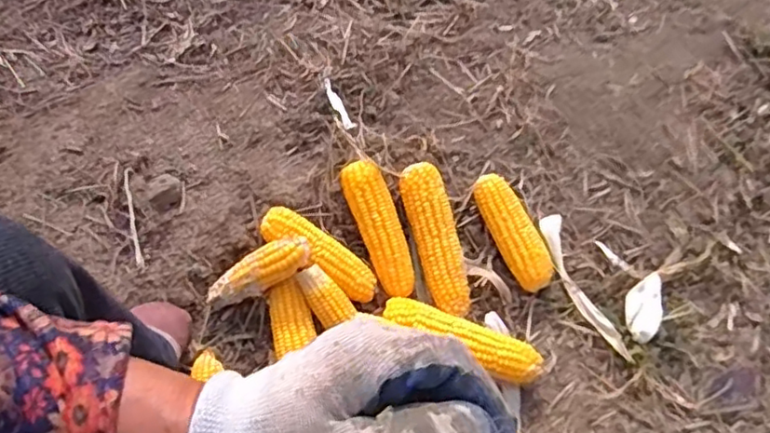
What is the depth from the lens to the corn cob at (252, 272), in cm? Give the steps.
Opposite edges: (206, 301), (308, 244)
Actual span across the view ≈ 14.0 cm
Span in pixels = √((308 − 206)² + (301 − 244)²) = 117 px
Focal length ≈ 610 px
Depth = focal length × actual span / span in pixels = 610 × 14.0 / 117 = 73.0 cm
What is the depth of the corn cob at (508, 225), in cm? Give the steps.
Opposite edges: (483, 175), (544, 288)
Actual span across the view ≈ 16.5 cm
Span in pixels = √((544 − 483)² + (288 − 175)²) = 128 px
Depth = focal length × actual span / span in pixels = 610 × 16.5 / 128 = 78.6 cm
